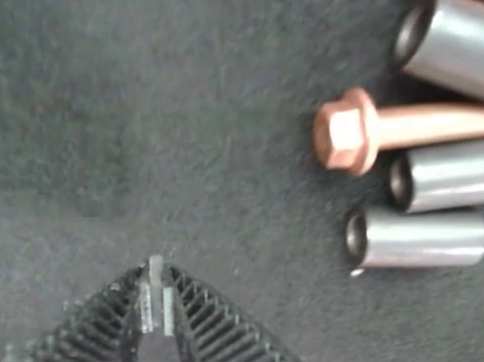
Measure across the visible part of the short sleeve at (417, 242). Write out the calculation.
Physical span ≈ 1.4 cm
Edges: (417, 215), (417, 266)
Span in pixels = 266 - 215 = 51 px
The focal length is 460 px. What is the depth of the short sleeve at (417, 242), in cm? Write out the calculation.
Depth = focal length * physical span / span in pixels = 460 * 1.4 / 51 = 12.6 cm
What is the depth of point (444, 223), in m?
0.12
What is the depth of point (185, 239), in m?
0.13
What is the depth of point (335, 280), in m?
0.14
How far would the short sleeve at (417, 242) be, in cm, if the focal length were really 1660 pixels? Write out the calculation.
Depth = focal length * physical span / span in pixels = 1660 * 1.4 / 51 = 45.6 cm
